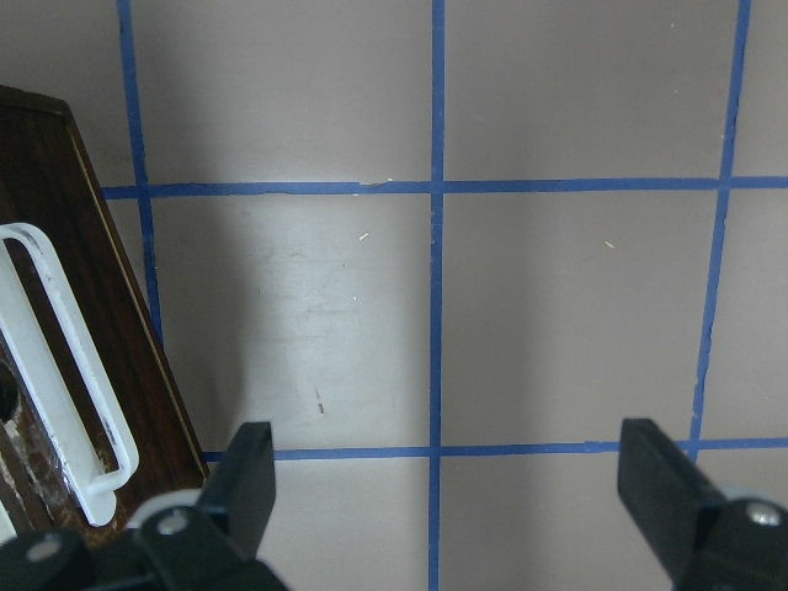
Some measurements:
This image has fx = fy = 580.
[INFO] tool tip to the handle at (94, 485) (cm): 28
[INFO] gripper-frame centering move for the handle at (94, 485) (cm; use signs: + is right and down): [-20, 11]
